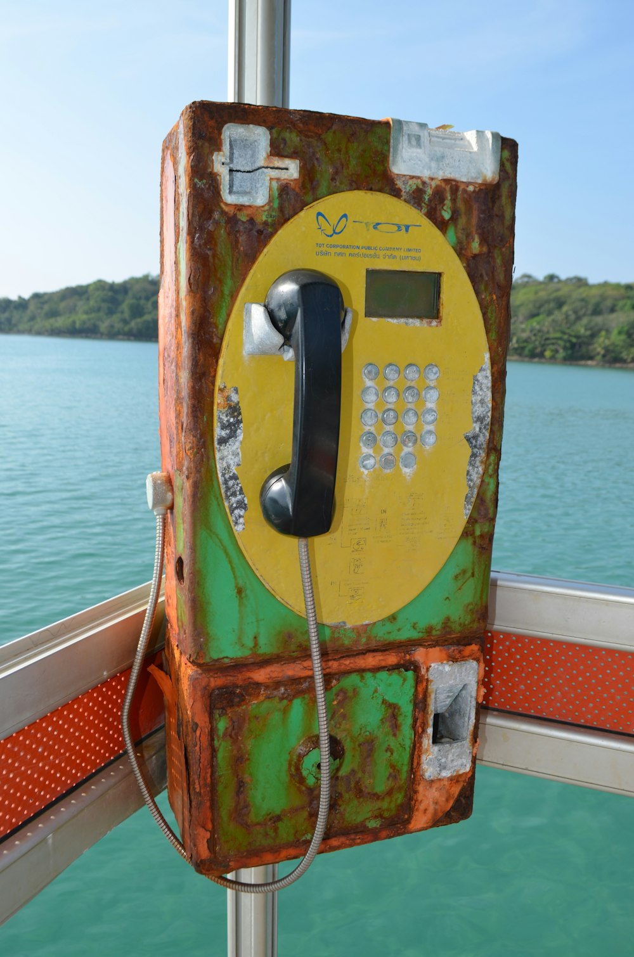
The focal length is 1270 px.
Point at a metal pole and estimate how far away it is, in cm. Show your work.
Location: (254, 87)
Opposite edges: (254, 951), (260, 0)
Size in pixels = √((260 − 254)² + (951 − 0)²) = 951 px
True size ≈ 87.7 cm
Depth = focal length × true size / size in pixels = 1270 × 87.7 / 951 = 117.1 cm
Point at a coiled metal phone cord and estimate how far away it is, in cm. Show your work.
Location: (322, 724)
Opposite edges: (164, 514), (270, 893)
Size in pixels = √((270 − 164)² + (893 − 514)²) = 394 px
True size ≈ 32.0 cm
Depth = focal length × true size / size in pixels = 1270 × 32.0 / 394 = 103.1 cm
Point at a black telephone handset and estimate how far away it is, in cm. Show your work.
Location: (313, 403)
Opposite edges: (304, 537), (311, 269)
Size in pixels = √((311 − 304)² + (537 − 269)²) = 268 px
True size ≈ 20.0 cm
Depth = focal length × true size / size in pixels = 1270 × 20.0 / 268 = 94.8 cm
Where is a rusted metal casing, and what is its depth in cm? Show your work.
Location: (205, 539)
Opposite edges: (297, 855), (314, 114)
Size in pixels = √((314 − 297)² + (855 − 114)²) = 741 px
True size ≈ 59.3 cm
Depth = focal length × true size / size in pixels = 1270 × 59.3 / 741 = 101.6 cm
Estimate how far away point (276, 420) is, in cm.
97.9
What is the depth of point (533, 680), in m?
1.268
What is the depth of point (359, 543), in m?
1.027
